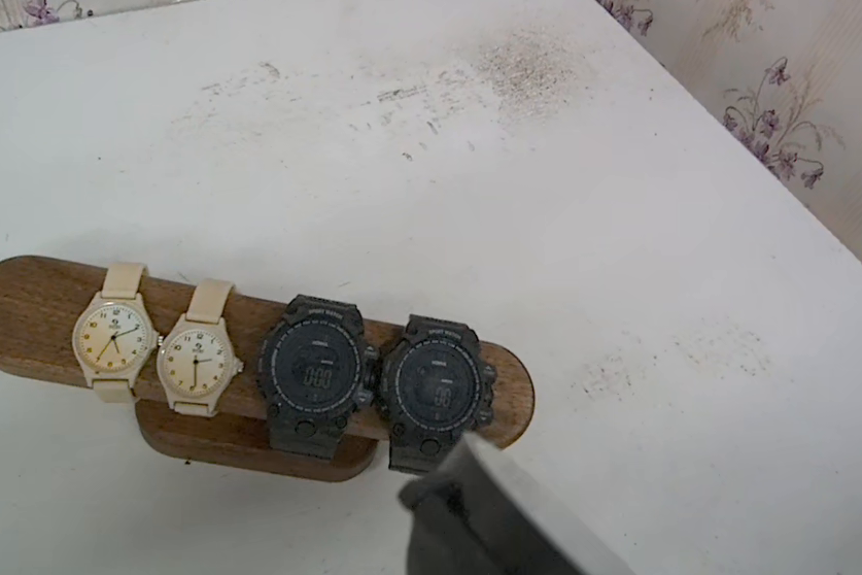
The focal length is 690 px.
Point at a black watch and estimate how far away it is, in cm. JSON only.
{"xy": [437, 382], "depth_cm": 30.7}
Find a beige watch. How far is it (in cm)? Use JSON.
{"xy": [196, 352], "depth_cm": 29.8}
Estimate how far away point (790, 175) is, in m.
0.672
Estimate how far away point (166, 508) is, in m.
0.347
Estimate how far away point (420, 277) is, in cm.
46.1
